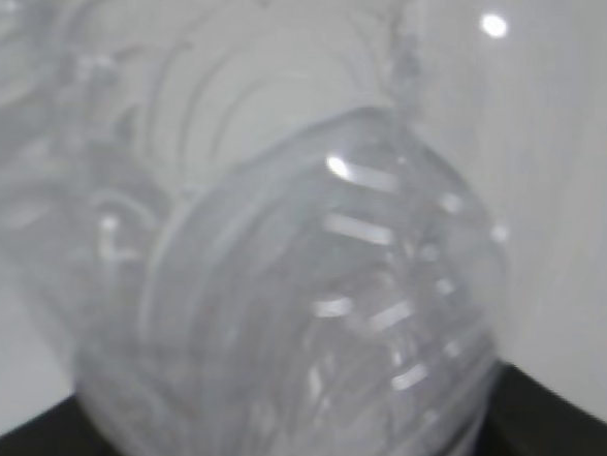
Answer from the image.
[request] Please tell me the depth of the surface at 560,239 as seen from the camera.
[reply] The depth at the surface at 560,239 is 31.3 centimeters.
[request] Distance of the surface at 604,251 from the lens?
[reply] Measured from the camera, the surface at 604,251 is 31.3 centimeters away.
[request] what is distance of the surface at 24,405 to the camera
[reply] The surface at 24,405 lies at roughly 29.1 centimeters from the camera.
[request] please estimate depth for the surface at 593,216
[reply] The depth at the surface at 593,216 is 31.3 centimeters.
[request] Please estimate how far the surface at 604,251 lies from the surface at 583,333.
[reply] The real-world distance between the surface at 604,251 and the surface at 583,333 is approximately 5.2 centimeters.
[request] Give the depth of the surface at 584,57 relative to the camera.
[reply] From the look of it, the surface at 584,57 is 32.6 centimeters from the camera.
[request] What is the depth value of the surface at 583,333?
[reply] The surface at 583,333 has a depth from the camera of 30.7 centimeters.
